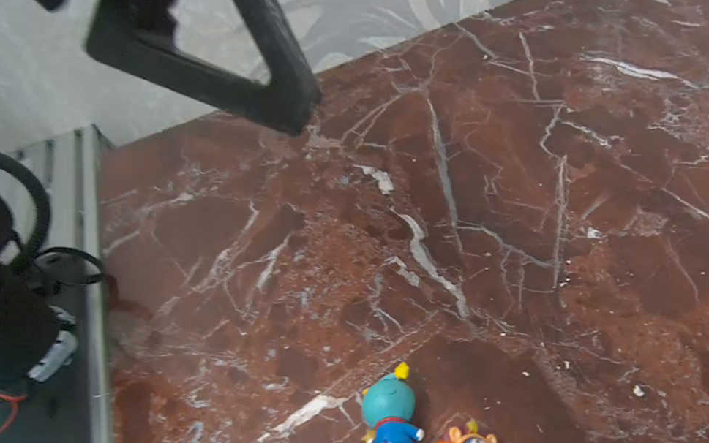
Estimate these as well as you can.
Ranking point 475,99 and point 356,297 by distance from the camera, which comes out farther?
point 475,99
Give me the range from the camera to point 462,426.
26.7 cm
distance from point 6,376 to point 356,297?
22.2 cm
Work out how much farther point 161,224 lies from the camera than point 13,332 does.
13.3 cm
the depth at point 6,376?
35.0 cm
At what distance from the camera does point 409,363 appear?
30.7 cm
